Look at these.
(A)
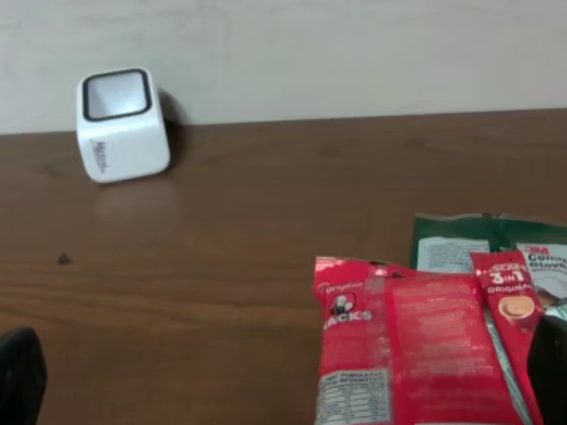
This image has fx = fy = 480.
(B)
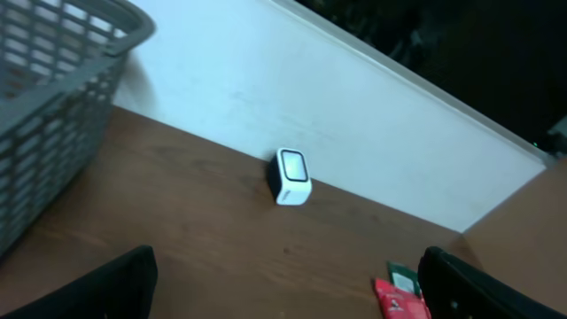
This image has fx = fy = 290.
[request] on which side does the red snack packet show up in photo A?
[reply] Right.
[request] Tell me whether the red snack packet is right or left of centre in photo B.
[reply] Right.
